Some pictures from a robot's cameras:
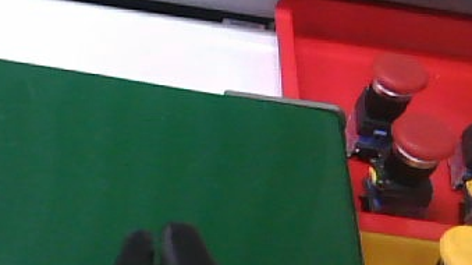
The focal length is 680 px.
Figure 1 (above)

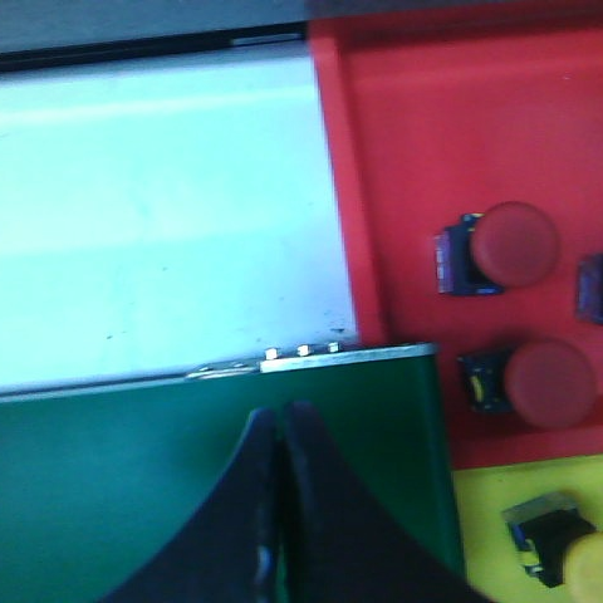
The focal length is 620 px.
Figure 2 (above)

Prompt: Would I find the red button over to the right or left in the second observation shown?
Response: right

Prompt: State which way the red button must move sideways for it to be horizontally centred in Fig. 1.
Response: left

